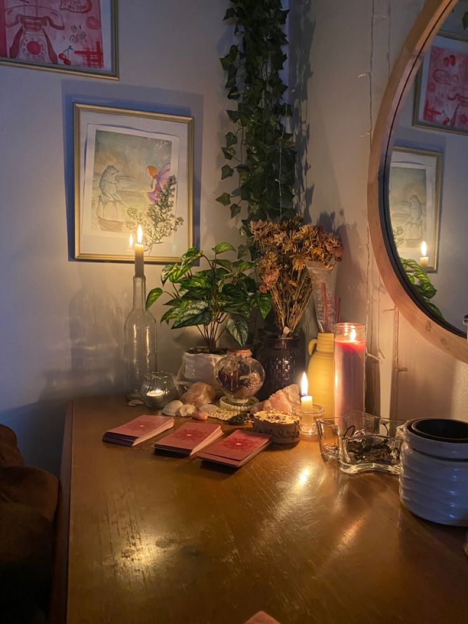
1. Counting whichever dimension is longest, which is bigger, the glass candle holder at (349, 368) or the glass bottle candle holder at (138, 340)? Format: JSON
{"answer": "glass bottle candle holder"}
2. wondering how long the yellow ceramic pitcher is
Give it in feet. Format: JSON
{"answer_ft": 0.6}
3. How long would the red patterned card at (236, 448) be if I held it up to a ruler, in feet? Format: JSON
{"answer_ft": 0.4}
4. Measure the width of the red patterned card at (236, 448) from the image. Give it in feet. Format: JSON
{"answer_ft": 0.2}
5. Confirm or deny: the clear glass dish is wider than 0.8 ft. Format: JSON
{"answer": false}
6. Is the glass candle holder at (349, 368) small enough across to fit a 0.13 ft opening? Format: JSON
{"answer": false}
